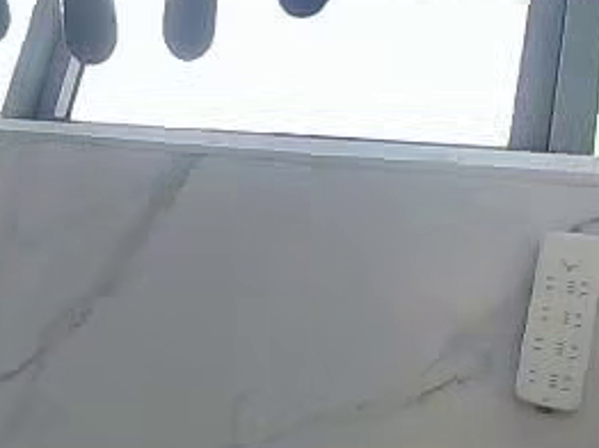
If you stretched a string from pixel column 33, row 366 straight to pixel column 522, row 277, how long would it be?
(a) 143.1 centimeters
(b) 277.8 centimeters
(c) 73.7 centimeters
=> (c)
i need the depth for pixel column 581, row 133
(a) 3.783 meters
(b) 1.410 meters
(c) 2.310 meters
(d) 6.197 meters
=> (b)
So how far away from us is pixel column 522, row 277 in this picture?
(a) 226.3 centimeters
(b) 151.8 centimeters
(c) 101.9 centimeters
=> (c)
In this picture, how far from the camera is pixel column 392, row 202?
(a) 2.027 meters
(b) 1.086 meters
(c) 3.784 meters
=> (b)
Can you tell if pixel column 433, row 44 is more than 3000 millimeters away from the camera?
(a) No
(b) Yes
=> (a)
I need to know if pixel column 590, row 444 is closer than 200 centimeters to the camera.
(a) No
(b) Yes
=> (b)
